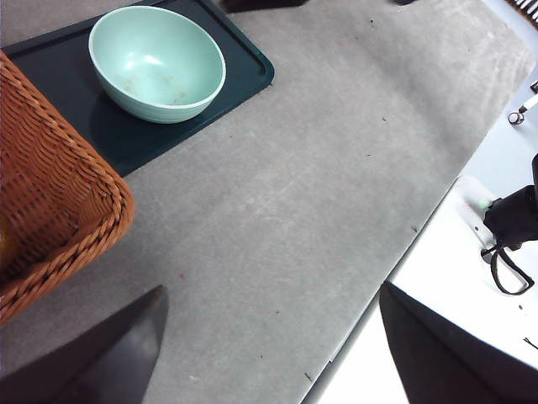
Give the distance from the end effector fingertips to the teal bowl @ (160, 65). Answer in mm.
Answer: 359mm
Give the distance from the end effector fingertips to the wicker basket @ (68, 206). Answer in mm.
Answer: 249mm
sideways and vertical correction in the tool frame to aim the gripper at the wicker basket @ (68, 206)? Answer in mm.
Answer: left: 166mm, down: 39mm
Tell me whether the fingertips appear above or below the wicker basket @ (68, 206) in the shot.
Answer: below
